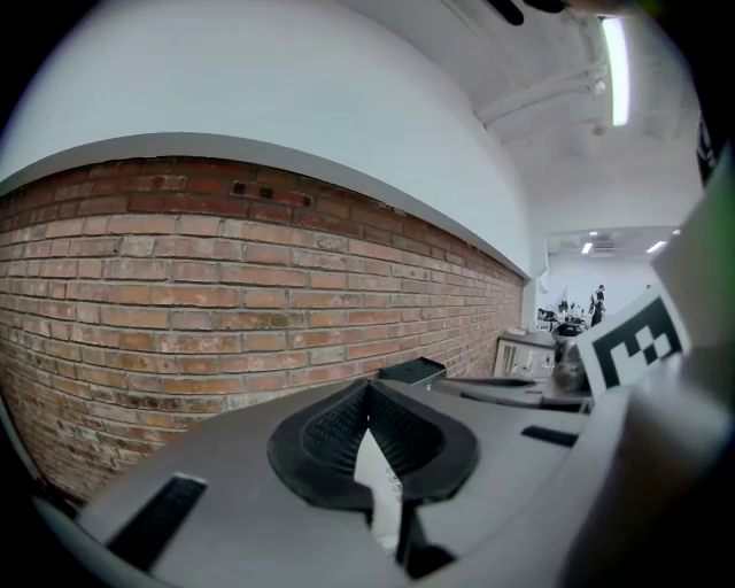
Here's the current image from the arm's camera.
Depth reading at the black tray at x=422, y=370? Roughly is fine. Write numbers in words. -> sixty-two centimetres
